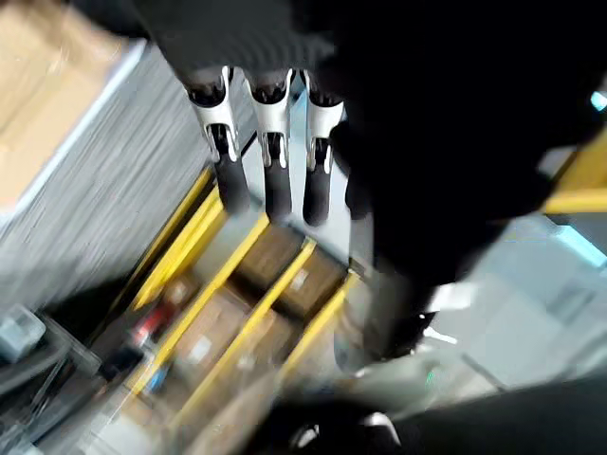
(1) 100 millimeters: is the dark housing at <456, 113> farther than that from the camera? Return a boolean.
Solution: False
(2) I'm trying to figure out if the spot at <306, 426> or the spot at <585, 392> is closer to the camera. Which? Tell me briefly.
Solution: Looks like the spot at <585, 392>.
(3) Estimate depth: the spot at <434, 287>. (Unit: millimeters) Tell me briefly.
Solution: Roughly 103 millimeters from the viewpoint.
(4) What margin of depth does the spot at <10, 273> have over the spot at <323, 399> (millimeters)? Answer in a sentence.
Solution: The spot at <10, 273> is 855 millimeters farther back.
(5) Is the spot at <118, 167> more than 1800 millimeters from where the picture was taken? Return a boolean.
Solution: False
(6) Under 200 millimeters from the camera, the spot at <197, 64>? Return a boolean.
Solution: True
